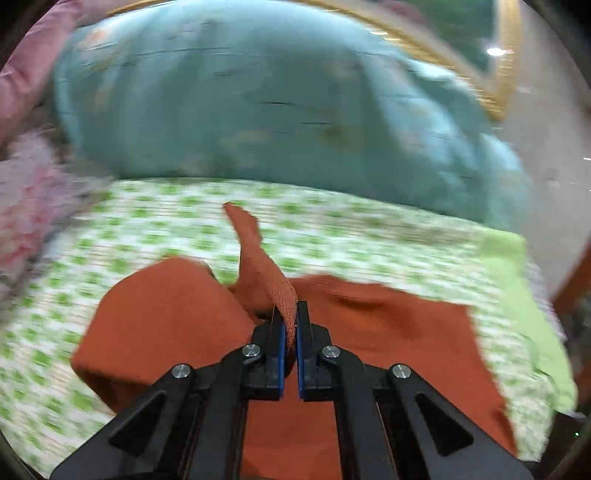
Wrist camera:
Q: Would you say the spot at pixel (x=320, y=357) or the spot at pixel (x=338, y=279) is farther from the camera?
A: the spot at pixel (x=338, y=279)
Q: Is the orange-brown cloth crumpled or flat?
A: Crumpled
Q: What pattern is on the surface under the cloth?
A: It has a green and white checked pattern.
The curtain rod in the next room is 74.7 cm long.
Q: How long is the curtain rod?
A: 74.7 cm
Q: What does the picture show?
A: A black gripper pinches a rust-coloured cloth lying on a green and white patterned surface, with a teal pillow-like bundle behind it.
